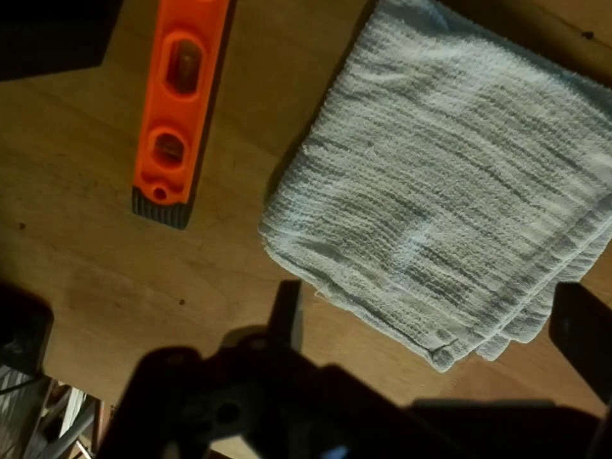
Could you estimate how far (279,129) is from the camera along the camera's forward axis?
1.040 ft

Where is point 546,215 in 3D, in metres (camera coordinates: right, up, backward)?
(0.152, 0.009, -0.287)

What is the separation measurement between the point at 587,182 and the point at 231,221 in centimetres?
24.0

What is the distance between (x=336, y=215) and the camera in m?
0.323

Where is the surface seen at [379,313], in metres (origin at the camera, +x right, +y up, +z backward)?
(0.055, -0.063, -0.347)

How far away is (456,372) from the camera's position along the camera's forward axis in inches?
14.59

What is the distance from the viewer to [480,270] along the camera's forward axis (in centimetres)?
31.6

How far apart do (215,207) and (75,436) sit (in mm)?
1205

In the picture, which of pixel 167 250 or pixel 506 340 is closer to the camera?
pixel 506 340

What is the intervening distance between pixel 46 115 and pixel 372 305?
0.887 feet

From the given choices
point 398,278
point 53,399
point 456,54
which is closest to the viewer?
point 456,54

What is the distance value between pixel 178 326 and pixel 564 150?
0.320m

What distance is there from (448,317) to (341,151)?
14.4cm

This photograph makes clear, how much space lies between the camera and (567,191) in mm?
278

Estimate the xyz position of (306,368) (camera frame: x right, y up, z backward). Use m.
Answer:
(0.000, -0.029, -0.099)

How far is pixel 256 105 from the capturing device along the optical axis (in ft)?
1.028

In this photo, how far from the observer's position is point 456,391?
14.91 inches

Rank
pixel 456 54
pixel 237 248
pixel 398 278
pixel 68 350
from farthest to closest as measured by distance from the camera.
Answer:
1. pixel 68 350
2. pixel 237 248
3. pixel 398 278
4. pixel 456 54

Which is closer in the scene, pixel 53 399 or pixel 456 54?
pixel 456 54

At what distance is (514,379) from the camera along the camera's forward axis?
1.191 ft

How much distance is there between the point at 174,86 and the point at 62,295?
0.220m

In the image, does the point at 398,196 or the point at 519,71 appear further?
the point at 398,196

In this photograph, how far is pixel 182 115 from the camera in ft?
1.021
